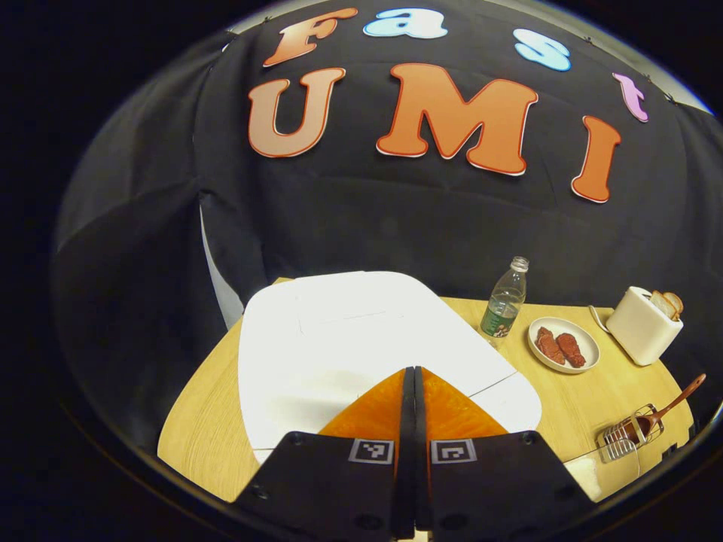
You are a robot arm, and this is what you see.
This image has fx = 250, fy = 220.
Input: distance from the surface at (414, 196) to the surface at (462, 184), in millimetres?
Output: 120
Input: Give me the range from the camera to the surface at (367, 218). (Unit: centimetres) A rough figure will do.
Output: 60
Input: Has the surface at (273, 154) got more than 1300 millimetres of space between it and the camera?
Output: no
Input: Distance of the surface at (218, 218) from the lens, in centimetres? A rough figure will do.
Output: 75
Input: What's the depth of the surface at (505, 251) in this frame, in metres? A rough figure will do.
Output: 0.55
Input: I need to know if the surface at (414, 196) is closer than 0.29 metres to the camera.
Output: no
